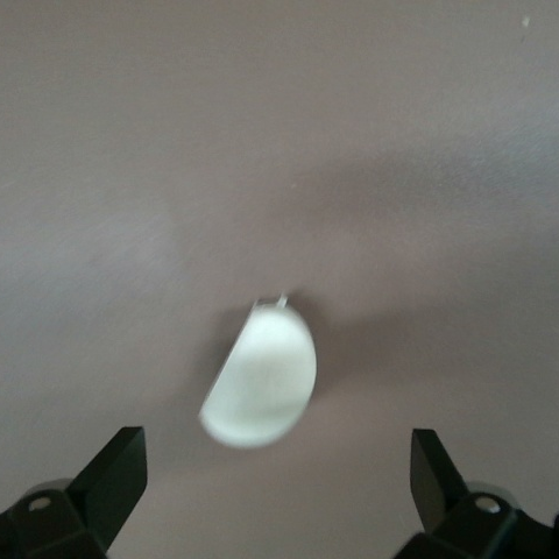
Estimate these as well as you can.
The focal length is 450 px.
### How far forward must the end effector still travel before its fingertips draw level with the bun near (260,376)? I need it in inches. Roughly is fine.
1

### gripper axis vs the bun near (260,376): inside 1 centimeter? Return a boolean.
False

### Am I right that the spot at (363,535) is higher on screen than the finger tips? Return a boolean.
False

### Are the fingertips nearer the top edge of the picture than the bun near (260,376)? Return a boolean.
False

